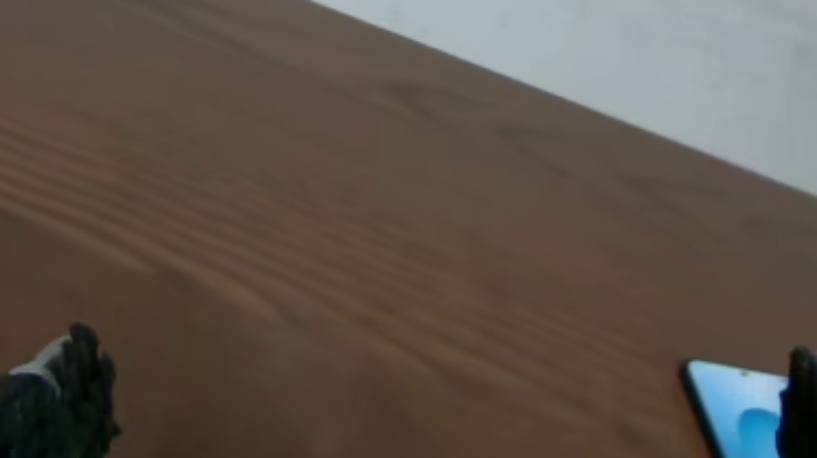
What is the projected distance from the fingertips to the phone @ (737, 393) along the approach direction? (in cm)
Along the tool axis, the phone @ (737, 393) sits beyond the tool tip by 20.2 cm.
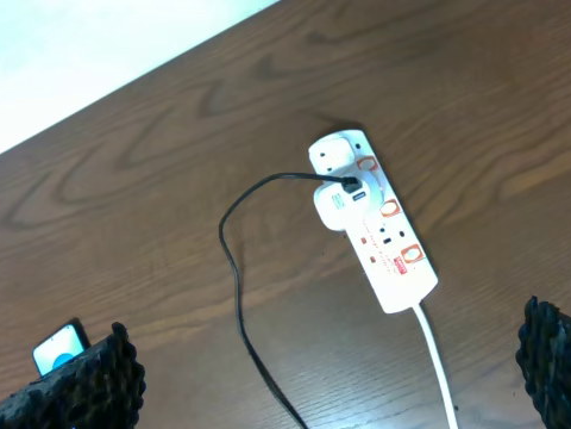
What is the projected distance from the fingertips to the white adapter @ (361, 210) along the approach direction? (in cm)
Along the tool axis, the white adapter @ (361, 210) sits beyond the tool tip by 28.6 cm.
